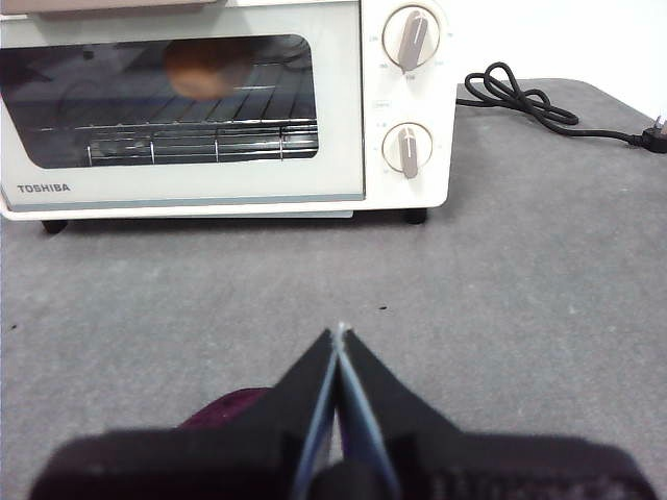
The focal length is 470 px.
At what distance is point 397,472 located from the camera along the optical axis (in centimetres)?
6.8

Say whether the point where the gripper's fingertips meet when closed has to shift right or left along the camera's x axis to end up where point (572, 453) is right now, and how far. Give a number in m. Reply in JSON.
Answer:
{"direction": "right", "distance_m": 0.026}

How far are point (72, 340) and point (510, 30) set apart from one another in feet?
2.378

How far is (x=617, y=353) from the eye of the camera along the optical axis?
28.0 cm

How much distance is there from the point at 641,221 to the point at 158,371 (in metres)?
0.395

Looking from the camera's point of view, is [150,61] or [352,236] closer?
[150,61]

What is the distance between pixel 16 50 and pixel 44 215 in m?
0.128

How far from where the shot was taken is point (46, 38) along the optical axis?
0.303 m

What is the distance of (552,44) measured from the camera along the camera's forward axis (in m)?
0.742

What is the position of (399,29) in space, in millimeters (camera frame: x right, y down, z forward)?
(37, -140, 302)

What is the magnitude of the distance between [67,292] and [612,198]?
0.466 meters

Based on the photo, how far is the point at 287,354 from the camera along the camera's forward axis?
28.7 centimetres

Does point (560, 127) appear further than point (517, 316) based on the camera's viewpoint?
Yes

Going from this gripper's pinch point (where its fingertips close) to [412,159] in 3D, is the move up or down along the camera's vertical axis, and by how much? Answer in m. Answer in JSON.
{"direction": "up", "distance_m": 0.094}

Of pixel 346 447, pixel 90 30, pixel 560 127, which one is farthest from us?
pixel 560 127

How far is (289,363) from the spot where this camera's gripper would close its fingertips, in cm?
16.6

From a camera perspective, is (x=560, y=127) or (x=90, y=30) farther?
(x=560, y=127)

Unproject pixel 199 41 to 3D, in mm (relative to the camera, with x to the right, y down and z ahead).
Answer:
(-93, -136, 310)

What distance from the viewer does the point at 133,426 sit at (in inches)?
9.78

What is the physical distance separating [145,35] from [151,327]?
19.0 cm

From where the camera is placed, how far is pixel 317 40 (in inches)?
12.15

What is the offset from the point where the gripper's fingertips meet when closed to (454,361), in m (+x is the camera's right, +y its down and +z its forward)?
(0.066, 0.038, 0.155)

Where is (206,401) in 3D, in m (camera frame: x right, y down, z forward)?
(-0.074, 0.085, 0.260)

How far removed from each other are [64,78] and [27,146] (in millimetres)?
66

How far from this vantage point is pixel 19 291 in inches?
13.62

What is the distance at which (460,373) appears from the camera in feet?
0.890

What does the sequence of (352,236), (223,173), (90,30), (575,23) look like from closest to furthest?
(90,30), (223,173), (352,236), (575,23)
